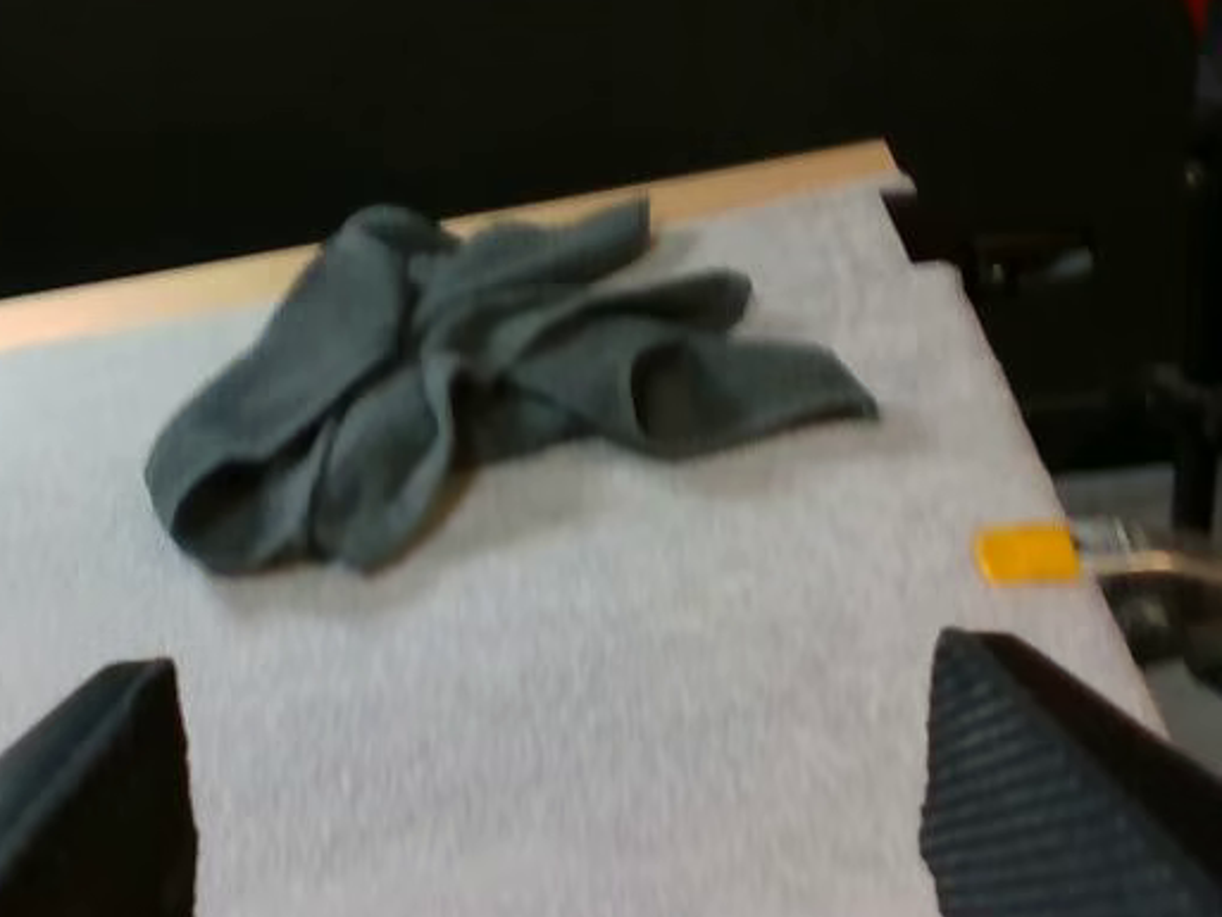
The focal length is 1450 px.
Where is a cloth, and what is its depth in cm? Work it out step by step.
Position in the image: (425, 351)
Edges: (152, 455), (742, 275)
Span in the image = √((742 − 152)² + (455 − 275)²) = 617 px
Physical span ≈ 29.3 cm
Depth = focal length × physical span ÷ span in the image = 1450 × 29.3 ÷ 617 = 68.9 cm
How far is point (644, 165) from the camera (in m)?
1.284
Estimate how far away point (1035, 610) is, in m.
0.531
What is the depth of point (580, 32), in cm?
121.6
